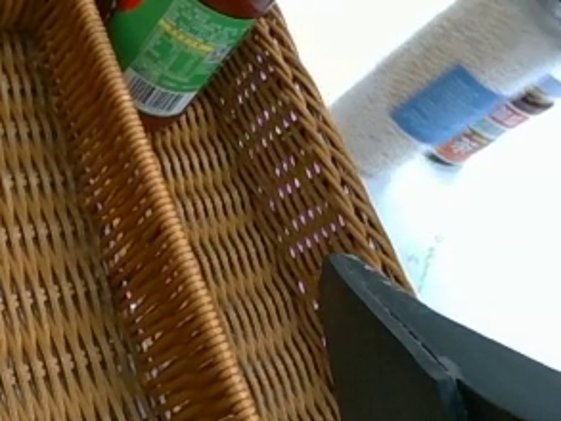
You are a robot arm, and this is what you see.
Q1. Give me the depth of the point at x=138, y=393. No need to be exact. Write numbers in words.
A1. eleven inches

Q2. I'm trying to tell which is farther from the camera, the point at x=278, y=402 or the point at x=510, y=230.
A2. the point at x=510, y=230

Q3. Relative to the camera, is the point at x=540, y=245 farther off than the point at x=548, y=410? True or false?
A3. true

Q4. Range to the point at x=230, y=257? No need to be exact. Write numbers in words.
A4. fourteen inches

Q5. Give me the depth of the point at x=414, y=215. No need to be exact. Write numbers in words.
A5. eighteen inches

